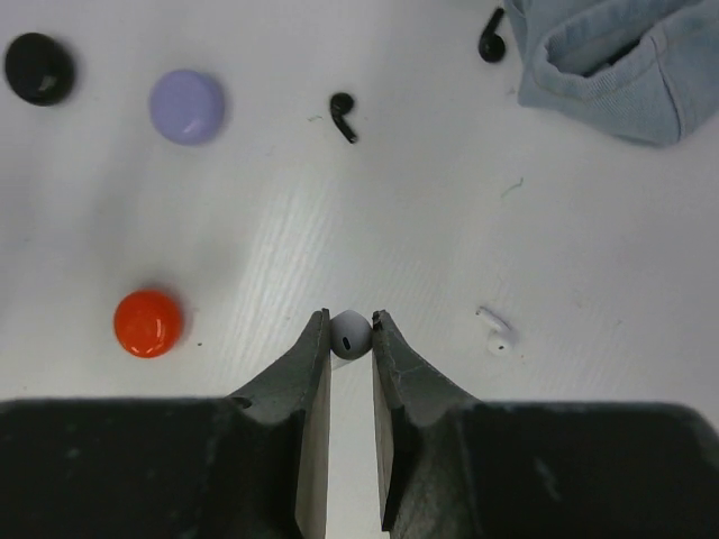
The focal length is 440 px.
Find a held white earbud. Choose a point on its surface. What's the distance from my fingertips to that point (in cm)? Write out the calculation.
Where the fingertips would meet: pixel (354, 320), depth ≈ 14.9 cm
Held white earbud: pixel (351, 335), depth ≈ 13.9 cm
Forward = object depth - fingertip depth = 13.9 - 14.9 = -1.0 cm
Right of the fingertips ≈ -0.1 cm
Down from the fingertips ≈ 0.3 cm
Total distance = √(forward² + right² + down²) = √((-1.0)² + (-0.1)² + 0.3²) = 1.0 cm
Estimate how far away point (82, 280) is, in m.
0.331
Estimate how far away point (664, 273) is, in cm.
26.1
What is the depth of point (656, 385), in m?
0.267
